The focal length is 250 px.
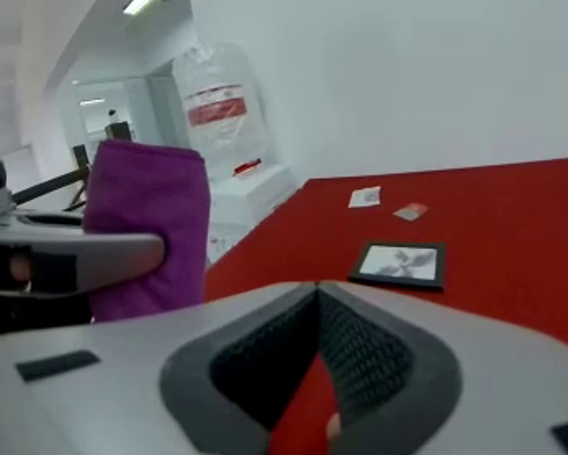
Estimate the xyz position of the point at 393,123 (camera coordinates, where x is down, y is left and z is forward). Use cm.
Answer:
(-32.9, -35.9, 70.6)

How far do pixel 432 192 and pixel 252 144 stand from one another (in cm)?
58.8

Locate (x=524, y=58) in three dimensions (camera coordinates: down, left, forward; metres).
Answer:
(-0.444, -0.698, 0.403)

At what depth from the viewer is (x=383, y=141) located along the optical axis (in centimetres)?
75.4

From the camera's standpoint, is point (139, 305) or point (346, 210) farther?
point (346, 210)

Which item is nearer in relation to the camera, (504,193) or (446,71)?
(504,193)

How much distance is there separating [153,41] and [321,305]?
4.68m

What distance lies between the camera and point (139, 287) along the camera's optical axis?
143 mm

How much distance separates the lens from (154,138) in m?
4.04

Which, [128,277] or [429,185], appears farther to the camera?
[429,185]

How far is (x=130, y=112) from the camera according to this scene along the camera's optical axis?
3.67m

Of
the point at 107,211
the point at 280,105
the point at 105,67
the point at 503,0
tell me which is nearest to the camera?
the point at 107,211

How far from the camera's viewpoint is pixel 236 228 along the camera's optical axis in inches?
32.58

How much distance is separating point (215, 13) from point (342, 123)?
0.74 m

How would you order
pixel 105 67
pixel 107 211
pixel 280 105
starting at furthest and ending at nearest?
pixel 105 67
pixel 280 105
pixel 107 211

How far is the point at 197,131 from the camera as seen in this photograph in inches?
29.51

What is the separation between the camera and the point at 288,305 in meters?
0.09

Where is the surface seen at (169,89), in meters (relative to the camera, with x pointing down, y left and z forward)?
(-2.232, 2.028, 3.617)

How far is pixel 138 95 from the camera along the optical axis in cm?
367.7

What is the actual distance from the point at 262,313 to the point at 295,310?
14 mm

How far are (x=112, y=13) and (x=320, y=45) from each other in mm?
4328

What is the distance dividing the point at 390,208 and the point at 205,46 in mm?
746

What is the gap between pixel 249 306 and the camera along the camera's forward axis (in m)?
0.09
